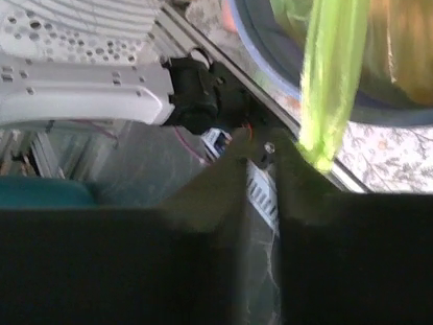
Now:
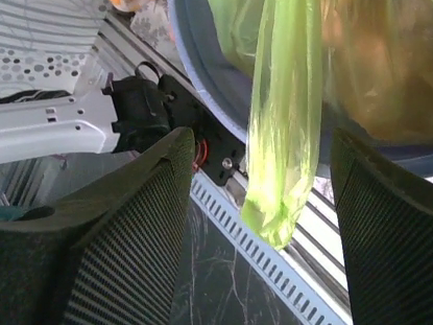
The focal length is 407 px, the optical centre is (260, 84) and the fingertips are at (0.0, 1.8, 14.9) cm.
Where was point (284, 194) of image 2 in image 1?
[323, 134]
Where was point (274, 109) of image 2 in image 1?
[321, 59]
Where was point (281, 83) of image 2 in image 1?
[327, 35]
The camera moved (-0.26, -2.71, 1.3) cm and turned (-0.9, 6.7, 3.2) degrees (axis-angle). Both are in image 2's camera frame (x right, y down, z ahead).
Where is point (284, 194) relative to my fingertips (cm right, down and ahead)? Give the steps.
In image 1: (323, 134)
Lens distortion: small
With the camera's turn undone = (323, 134) rotated by (0.9, -6.7, -3.2) degrees = (277, 125)
Shift in y = 125 − 194 = -69 px
Pixels from centre = 125 − 84 = 41 px
Depth = (focal length × move down − pixels from centre × move ahead) ÷ shift = (407 × (-2.71) − 41 × 1.3) ÷ (-69) = (-1102.97 − 53.3) ÷ (-69) = -1156.27 ÷ (-69) = 16.8 cm
Right of the camera = (x − centre x) × depth ÷ focal length = (284 − 260) × 16.8 ÷ 407 = 1.0 cm
Down from the camera = (y − centre y) × depth ÷ focal length = (194 − 84) × 16.8 ÷ 407 = 4.5 cm
From the fingertips = (right, down, depth) − fingertips = (1.0, 4.5, 16.8) − (0.0, 1.8, 14.9) = (1.0, 2.7, 1.9) cm
Between the fingers? no
